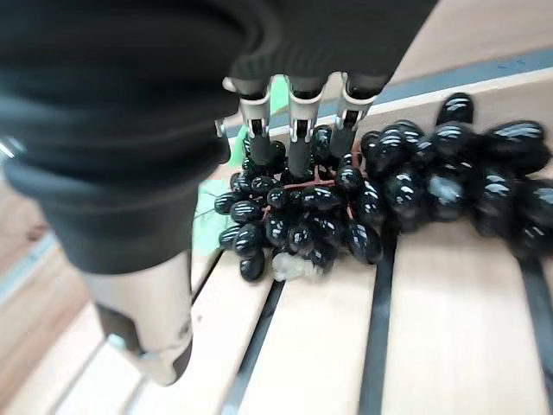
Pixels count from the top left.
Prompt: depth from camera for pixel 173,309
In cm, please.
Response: 7.6

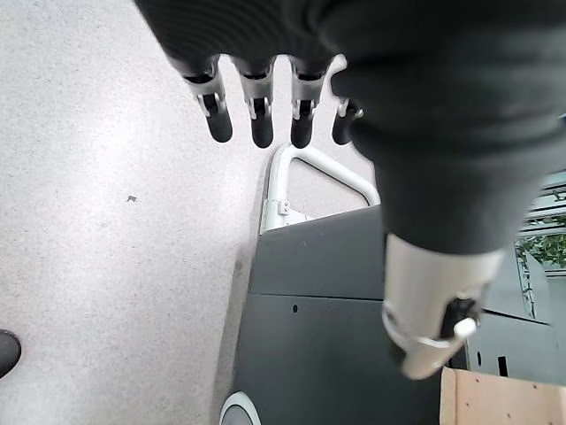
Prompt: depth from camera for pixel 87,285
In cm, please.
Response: 44.5

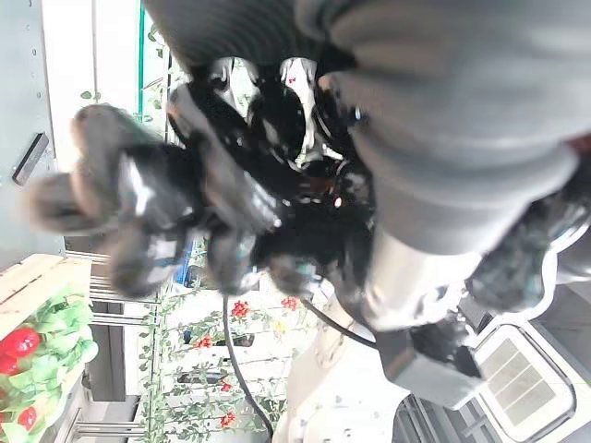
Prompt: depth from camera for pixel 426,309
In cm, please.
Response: 9.9

